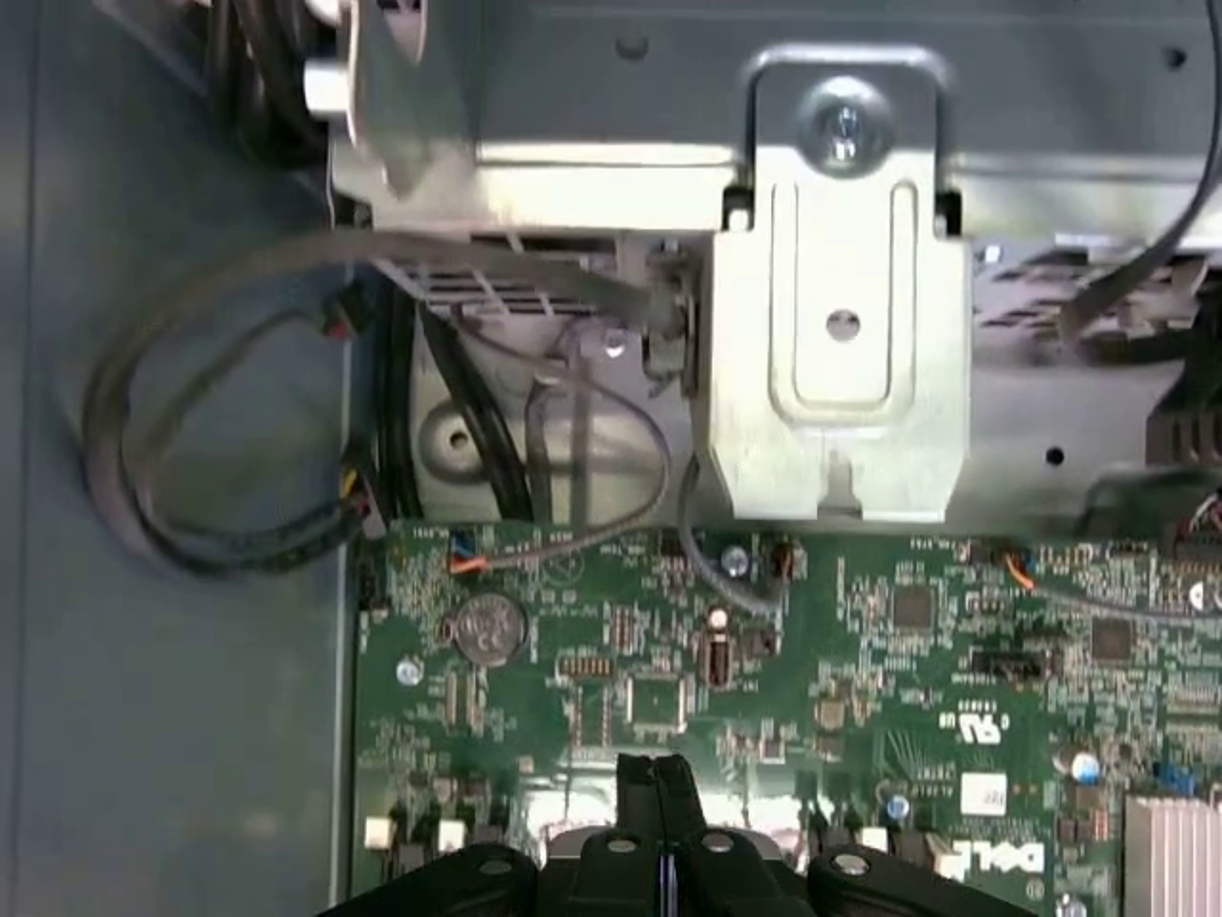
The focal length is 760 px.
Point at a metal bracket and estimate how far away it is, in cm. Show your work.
Position in the image: (837, 344)
Endpoints: (831, 479), (842, 45)
Apparent span = √((842 − 831)² + (479 − 45)²) = 434 px
Physical span ≈ 8.1 cm
Distance = focal length × physical span / apparent span = 760 × 8.1 / 434 = 14.2 cm
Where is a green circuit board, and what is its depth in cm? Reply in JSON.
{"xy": [913, 696], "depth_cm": 21.8}
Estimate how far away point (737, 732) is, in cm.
21.9
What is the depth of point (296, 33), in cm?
12.6
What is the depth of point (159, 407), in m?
0.12
